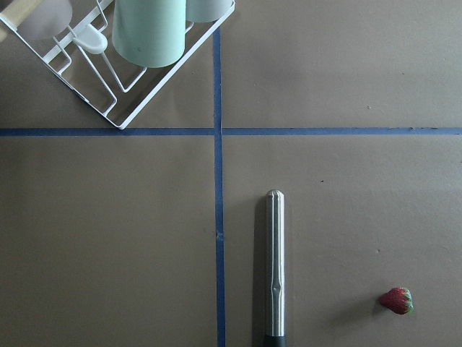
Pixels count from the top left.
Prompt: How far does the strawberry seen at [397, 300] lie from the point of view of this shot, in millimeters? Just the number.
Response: 405

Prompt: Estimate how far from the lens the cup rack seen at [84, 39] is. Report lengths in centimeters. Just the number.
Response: 27.8

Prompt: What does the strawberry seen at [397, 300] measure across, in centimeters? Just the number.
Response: 3.6

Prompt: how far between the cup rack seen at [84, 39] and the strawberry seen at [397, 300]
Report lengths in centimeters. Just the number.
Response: 43.5

